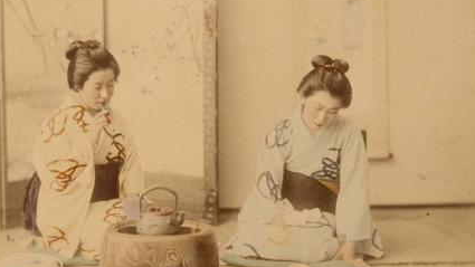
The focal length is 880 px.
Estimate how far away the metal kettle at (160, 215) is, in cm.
330.5
